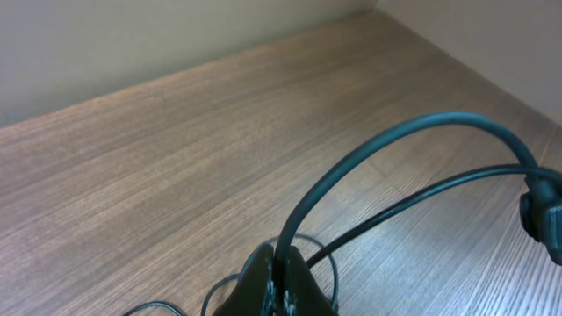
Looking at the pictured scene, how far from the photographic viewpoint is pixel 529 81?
24.68 inches

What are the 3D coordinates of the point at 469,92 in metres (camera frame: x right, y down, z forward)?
(0.417, -0.147, 0.626)

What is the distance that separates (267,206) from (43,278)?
226mm

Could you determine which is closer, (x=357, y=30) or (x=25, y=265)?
(x=25, y=265)

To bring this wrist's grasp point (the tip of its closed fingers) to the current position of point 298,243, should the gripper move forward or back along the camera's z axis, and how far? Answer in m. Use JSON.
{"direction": "forward", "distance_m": 0.233}

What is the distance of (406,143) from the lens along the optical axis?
477 millimetres

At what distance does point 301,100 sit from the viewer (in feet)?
1.58

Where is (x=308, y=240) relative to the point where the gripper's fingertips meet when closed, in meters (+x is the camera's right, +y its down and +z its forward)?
(0.033, 0.062, 0.239)

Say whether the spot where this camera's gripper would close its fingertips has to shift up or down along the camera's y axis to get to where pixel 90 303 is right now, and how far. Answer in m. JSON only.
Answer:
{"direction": "down", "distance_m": 0.096}

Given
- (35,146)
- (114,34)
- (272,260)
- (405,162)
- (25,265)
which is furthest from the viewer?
(405,162)

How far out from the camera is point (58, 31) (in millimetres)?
319

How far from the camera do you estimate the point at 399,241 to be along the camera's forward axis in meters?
0.36

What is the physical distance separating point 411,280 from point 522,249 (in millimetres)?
197

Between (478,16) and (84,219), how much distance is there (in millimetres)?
839

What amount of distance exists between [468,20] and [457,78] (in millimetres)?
143

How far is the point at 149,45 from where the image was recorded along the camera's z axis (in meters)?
0.41

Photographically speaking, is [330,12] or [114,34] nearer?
[114,34]

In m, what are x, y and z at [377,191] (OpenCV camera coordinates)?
(0.135, 0.046, 0.401)

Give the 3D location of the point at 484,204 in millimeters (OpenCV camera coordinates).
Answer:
(312, 69, 433)

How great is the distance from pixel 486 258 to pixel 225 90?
1.454 feet

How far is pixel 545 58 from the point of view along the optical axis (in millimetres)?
592

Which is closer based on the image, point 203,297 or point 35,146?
point 203,297

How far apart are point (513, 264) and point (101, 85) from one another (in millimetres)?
619

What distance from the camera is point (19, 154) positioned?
1.045 feet

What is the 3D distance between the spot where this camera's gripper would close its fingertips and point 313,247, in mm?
248

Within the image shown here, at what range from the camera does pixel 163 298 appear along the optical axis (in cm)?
26.8

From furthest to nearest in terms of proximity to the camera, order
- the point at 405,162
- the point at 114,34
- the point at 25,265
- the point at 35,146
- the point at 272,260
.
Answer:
the point at 405,162
the point at 114,34
the point at 35,146
the point at 25,265
the point at 272,260
